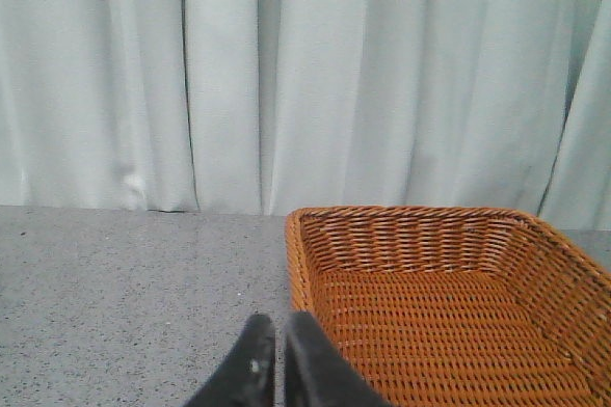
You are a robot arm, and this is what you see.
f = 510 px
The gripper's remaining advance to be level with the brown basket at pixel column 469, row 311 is 0.278 m.
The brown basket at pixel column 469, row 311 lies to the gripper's right.
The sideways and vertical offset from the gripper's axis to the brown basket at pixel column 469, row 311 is 0.163 m right and 0.144 m down.
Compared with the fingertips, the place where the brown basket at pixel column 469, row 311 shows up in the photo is higher.
